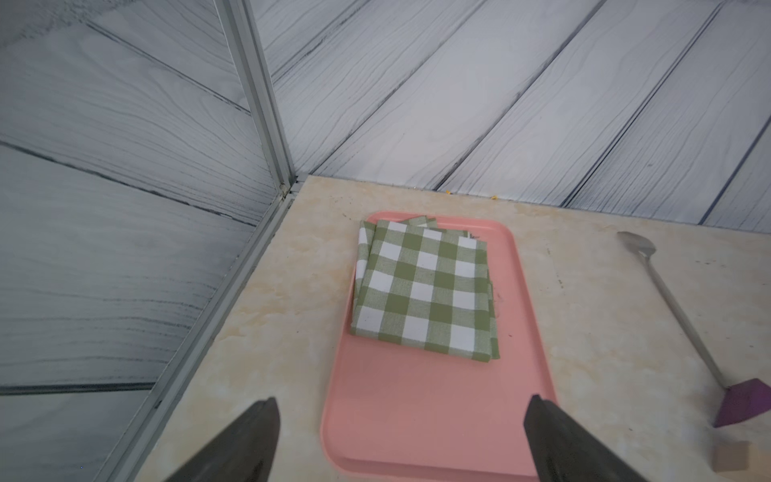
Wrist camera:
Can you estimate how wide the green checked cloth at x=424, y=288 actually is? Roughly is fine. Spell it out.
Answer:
sixteen centimetres
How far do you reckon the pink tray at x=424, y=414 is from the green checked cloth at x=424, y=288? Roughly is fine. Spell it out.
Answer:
twelve centimetres
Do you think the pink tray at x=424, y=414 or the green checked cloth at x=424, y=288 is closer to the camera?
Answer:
the pink tray
